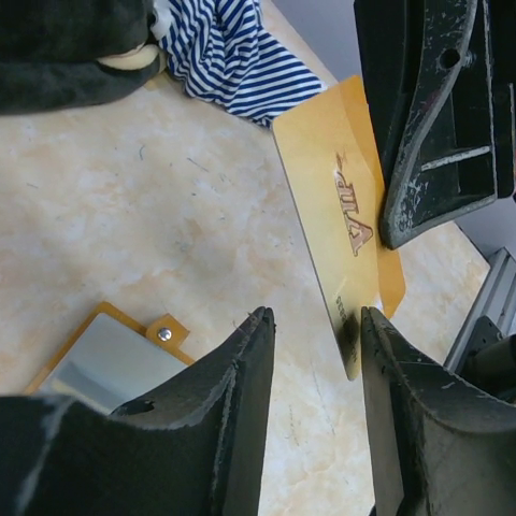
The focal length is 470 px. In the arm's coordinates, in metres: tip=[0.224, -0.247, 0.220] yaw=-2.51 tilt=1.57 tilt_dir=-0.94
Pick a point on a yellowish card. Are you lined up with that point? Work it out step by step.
Yellowish card: pixel (323, 131)
Going straight down, the gripper lands at: (316, 318)
Gap right in the image ≈ -0.026 m
Gap up in the image ≈ 0.031 m
Image right, in the arm's axes = (cos(yaw), sin(yaw)) = (cos(-2.51), sin(-2.51)) = (-0.807, -0.590)
Image up, in the arm's axes = (-sin(yaw), cos(yaw)) = (0.590, -0.807)
Move = gap right × image right + gap up × image up = -0.026 × (-0.807, -0.590) + 0.031 × (0.590, -0.807) = (0.039, -0.010) m
Goal = tip + move = (0.224, -0.247) + (0.039, -0.010) = (0.263, -0.257) m
Distance to move = √(0.039² + (-0.010)²) = 0.040 m
Lined up (within 0.02 m)? 0.040 ≥ 0.02, so no
